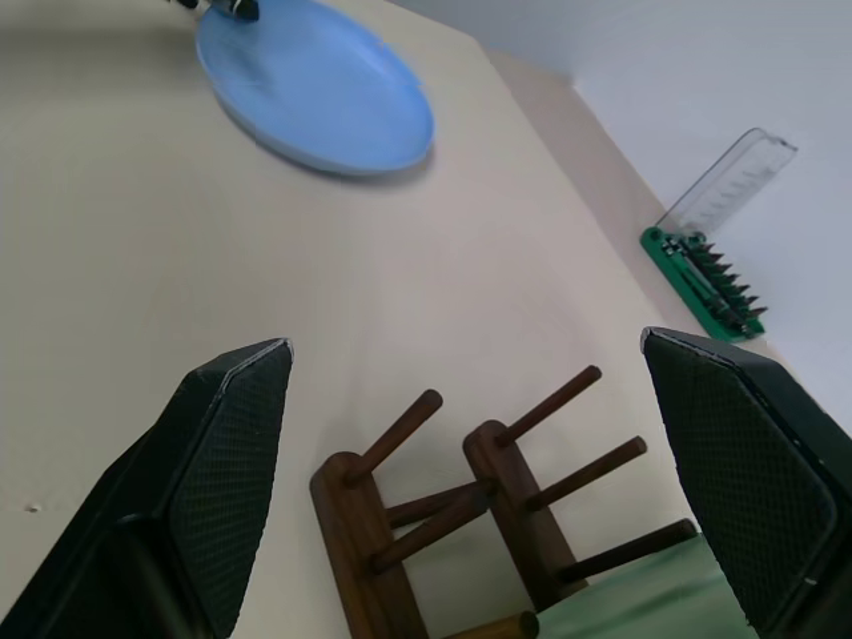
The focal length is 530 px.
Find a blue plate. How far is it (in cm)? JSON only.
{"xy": [338, 76], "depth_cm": 44.5}
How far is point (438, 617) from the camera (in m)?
0.224
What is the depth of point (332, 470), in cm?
22.6
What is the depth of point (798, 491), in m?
0.062
